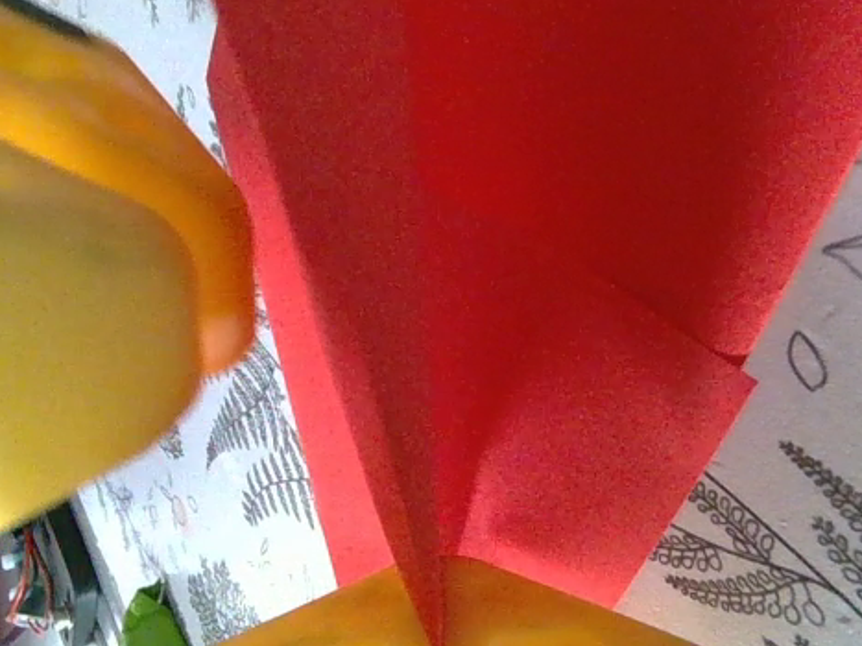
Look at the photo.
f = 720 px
Going by the image alone, is the small green packet on the right or the left of the red paper seen at 545,122?
=> left
in the photo, does the red paper seen at 545,122 have to go down or up to get to the small green packet?
=> down
To get to the red paper seen at 545,122, which way along the depth axis does the small green packet move, closer to the camera or farther from it?
=> closer
